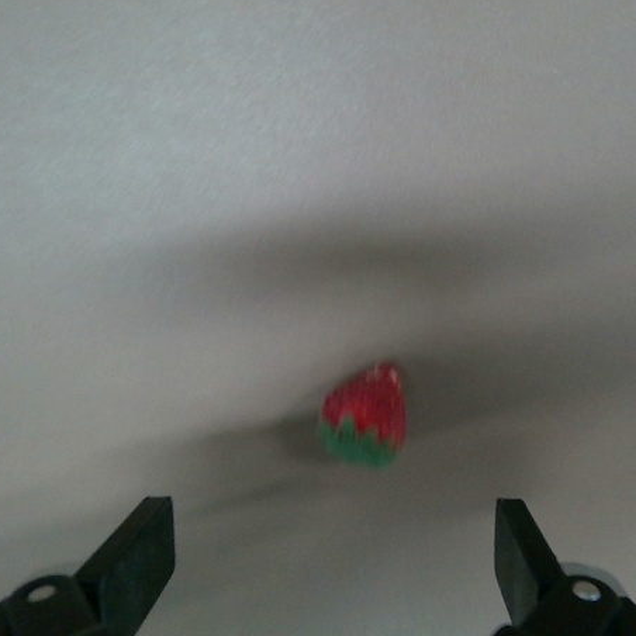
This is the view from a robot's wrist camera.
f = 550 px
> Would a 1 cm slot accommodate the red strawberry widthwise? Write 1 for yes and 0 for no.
0
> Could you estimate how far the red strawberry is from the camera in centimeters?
18.0 cm
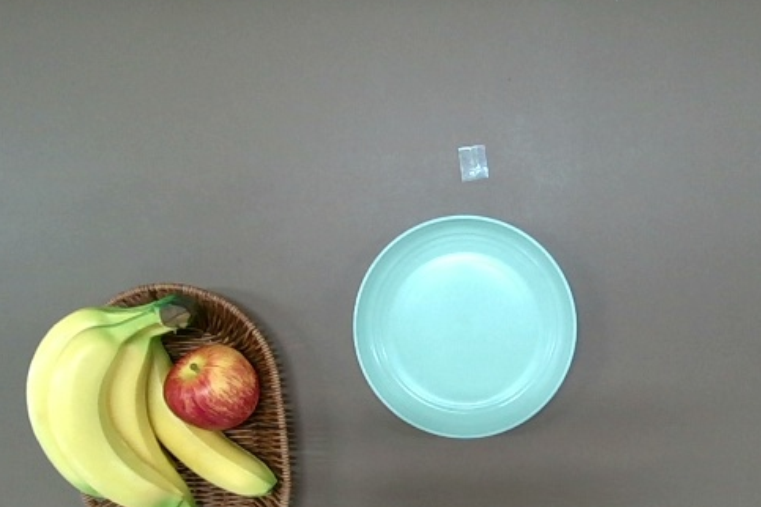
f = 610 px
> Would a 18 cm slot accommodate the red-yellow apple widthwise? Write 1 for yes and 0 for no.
1
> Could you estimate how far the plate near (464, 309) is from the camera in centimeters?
55.6 cm
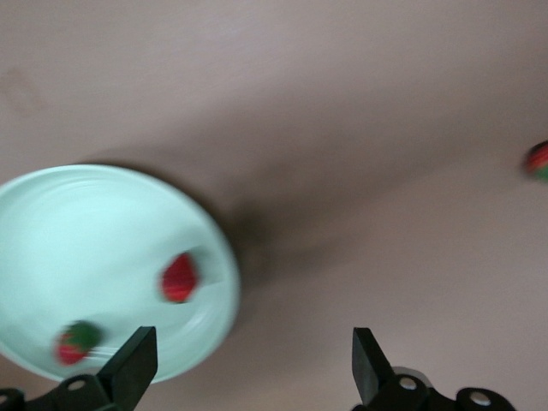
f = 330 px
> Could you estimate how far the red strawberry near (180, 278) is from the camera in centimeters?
25.7 cm
